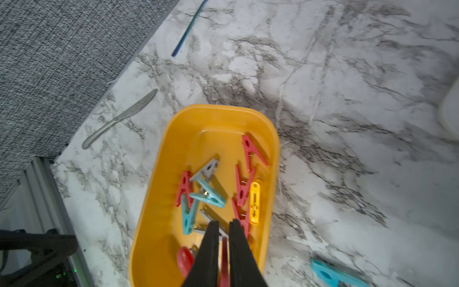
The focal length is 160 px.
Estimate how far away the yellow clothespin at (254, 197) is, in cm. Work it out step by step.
True size ≈ 5.6 cm
Edge pixels: (253, 224), (255, 180)
Apparent size = √((255 - 253)² + (224 - 180)²) = 44 px
Depth = focal length × true size / apparent size = 160 × 5.6 / 44 = 20.4 cm
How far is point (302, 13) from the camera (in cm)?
28.8
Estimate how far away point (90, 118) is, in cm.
40.4
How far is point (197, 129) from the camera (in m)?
0.28
